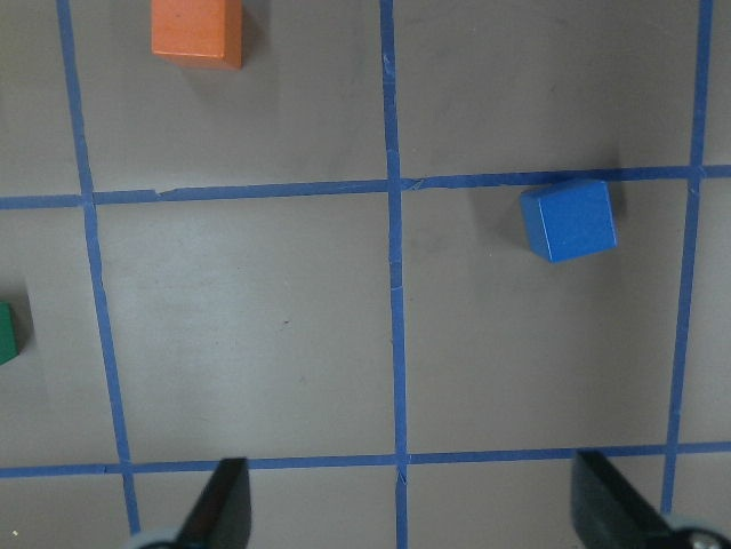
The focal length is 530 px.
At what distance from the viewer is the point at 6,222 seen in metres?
0.428

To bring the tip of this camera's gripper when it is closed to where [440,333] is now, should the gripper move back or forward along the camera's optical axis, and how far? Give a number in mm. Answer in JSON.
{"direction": "forward", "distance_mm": 284}

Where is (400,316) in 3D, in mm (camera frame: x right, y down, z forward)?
(27, 35, 441)

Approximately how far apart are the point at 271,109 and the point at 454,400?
28.2 centimetres

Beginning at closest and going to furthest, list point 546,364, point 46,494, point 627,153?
point 627,153 → point 546,364 → point 46,494

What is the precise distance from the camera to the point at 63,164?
41.9 cm

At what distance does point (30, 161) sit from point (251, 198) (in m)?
0.177

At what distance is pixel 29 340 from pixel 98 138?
0.597 feet

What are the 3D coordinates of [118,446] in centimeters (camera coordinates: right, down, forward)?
(-22.0, 15.2, 46.8)

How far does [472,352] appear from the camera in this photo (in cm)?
44.7

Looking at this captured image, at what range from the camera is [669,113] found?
406mm

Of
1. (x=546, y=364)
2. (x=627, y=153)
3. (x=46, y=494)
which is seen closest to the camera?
(x=627, y=153)

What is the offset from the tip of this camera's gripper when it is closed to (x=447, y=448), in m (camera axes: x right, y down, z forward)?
(0.058, 0.095, 0.305)

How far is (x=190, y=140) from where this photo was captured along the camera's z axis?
414 mm

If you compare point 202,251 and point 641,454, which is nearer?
point 202,251

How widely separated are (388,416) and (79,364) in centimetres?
26.8

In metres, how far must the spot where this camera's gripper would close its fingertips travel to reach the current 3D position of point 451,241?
0.286

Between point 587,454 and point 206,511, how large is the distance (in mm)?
96

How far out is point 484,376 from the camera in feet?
1.480

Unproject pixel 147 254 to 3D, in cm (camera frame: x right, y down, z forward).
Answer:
(-17.9, -1.6, 43.3)

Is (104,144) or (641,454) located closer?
(104,144)

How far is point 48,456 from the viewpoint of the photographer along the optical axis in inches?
18.52

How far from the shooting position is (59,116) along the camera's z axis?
0.412 metres

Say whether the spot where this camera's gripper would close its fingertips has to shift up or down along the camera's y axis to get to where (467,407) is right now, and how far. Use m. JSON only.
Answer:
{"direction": "down", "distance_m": 0.057}

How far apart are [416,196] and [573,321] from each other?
0.168 meters

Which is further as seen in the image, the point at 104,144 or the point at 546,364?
the point at 546,364

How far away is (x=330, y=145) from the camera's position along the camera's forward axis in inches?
16.30
